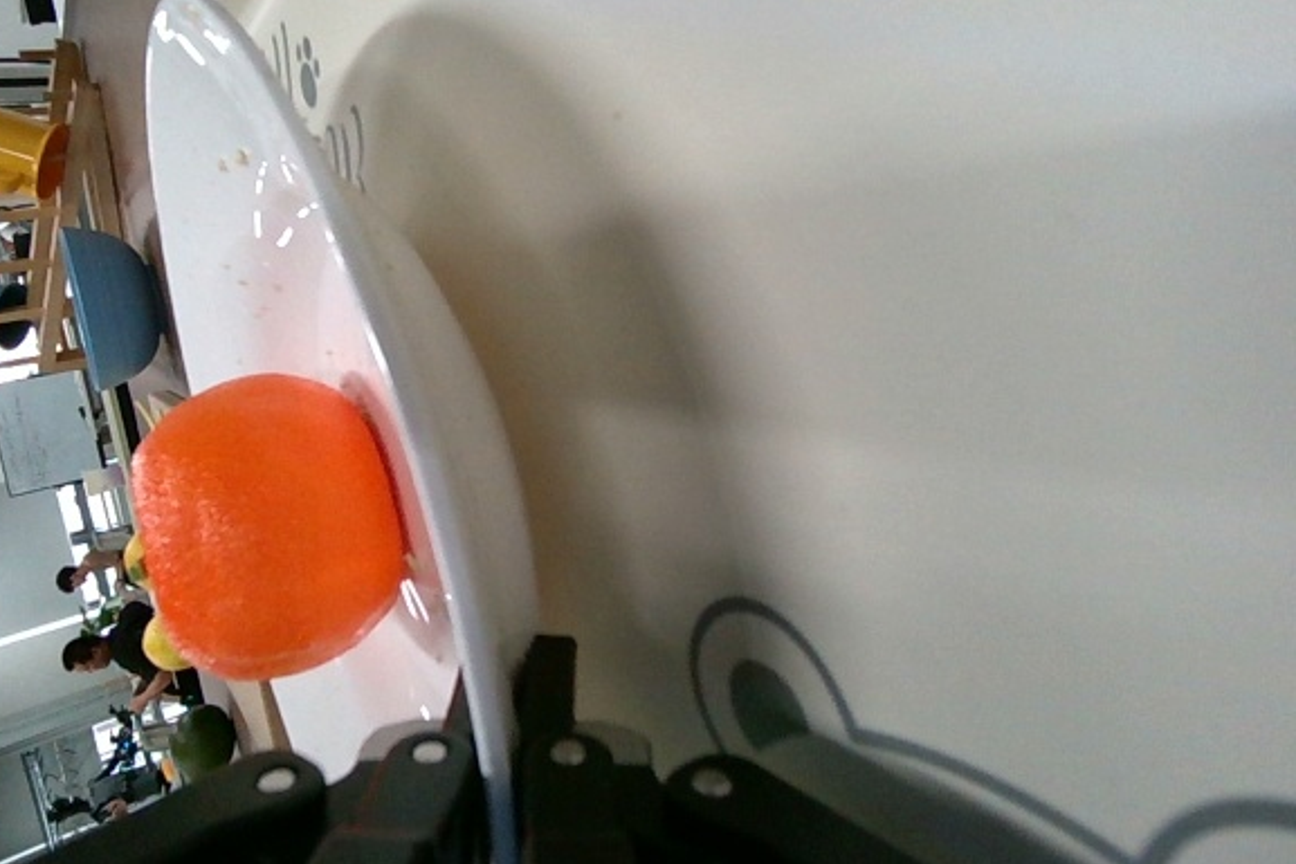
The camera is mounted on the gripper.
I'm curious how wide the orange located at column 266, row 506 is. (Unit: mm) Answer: My estimate is 53 mm.
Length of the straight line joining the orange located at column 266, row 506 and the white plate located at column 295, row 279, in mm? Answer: Approximately 73 mm.
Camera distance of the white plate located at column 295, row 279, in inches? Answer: The camera is 9.0 in from the white plate located at column 295, row 279.
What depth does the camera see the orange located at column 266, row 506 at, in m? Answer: About 0.179 m.
